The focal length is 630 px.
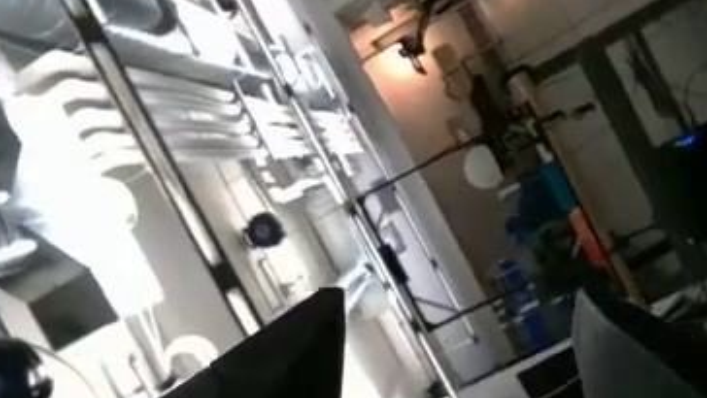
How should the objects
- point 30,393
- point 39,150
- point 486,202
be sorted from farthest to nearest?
point 486,202 → point 39,150 → point 30,393

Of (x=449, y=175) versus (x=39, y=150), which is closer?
(x=39, y=150)

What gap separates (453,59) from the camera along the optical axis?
432.4cm

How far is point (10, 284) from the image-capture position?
7.912ft

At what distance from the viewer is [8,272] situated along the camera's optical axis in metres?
2.25

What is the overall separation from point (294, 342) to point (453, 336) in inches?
182.61

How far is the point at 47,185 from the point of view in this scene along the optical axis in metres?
2.40

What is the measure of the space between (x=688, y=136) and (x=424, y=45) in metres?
2.37

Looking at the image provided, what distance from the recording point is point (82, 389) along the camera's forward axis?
2.41 meters

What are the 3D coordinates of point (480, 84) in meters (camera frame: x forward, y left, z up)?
(3.159, -0.650, 0.581)

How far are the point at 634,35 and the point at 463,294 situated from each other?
244.6cm

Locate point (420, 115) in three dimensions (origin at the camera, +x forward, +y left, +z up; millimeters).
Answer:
(4447, -482, 590)

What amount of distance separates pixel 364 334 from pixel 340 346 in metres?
4.60

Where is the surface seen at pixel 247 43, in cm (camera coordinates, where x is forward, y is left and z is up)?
(433.8, 69.9, 104.4)

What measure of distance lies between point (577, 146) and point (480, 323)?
1926 millimetres

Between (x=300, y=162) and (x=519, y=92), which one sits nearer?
(x=519, y=92)

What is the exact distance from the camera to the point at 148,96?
10.625ft

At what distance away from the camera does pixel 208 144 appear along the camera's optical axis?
365.6 cm

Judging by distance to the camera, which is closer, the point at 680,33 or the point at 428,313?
the point at 680,33

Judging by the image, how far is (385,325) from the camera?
15.467ft

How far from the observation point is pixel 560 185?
9.548 feet

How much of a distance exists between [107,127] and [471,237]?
2510mm

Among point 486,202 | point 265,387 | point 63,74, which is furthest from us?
point 486,202
